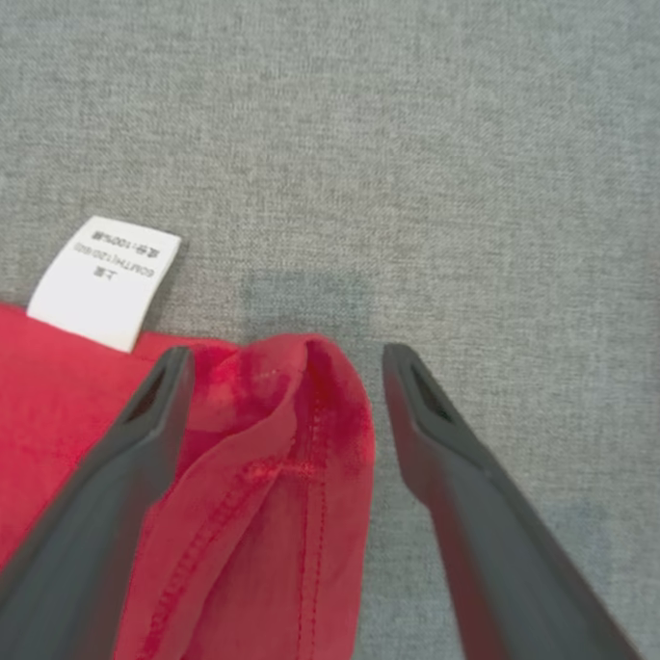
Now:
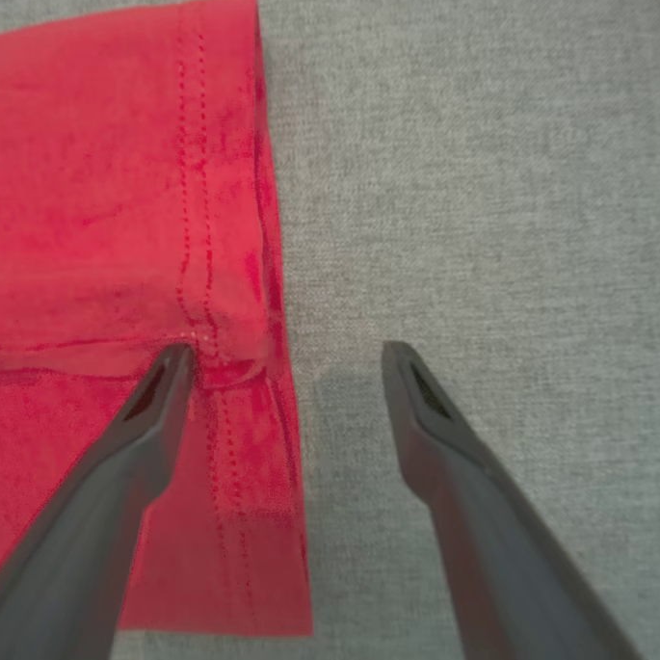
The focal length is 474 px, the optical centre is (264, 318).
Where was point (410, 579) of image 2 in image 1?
out of view
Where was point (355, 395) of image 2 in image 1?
out of view
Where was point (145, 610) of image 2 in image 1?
out of view
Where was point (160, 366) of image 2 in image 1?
on the gripper
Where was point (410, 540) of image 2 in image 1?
out of view
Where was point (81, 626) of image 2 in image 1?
on the gripper
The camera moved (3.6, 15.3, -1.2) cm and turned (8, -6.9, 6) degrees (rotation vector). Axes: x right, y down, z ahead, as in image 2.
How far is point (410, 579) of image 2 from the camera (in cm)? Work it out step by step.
Same point in image 1: out of view, so can't triangulate
Depth ≈ 11.4 cm
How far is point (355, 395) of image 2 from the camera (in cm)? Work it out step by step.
Same point in image 1: out of view, so can't triangulate
Depth ≈ 11.7 cm
